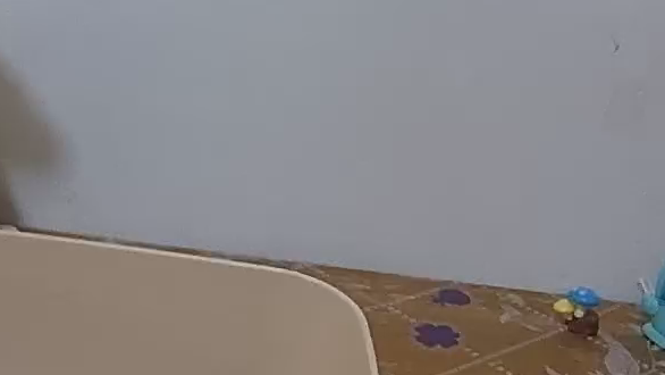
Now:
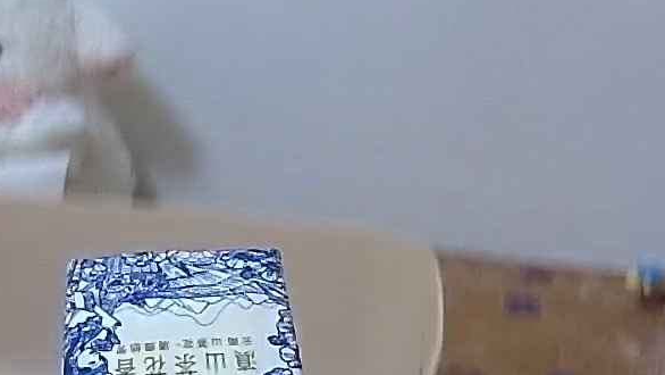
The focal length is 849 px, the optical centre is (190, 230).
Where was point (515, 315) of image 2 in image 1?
[429, 347]
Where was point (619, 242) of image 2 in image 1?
[543, 263]
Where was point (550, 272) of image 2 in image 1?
[466, 295]
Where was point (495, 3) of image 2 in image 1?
out of view
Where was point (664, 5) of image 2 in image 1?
out of view
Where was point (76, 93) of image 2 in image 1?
out of view
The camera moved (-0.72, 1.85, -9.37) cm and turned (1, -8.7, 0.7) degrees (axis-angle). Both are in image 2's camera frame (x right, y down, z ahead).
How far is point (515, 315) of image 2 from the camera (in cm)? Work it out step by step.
Same point in image 1: (429, 347)
Lens distortion: too large to triangulate
Estimated depth ≈ 57.1 cm
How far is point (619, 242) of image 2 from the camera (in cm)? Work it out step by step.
Same point in image 1: (543, 263)
Lens distortion: too large to triangulate
Estimated depth ≈ 61.9 cm
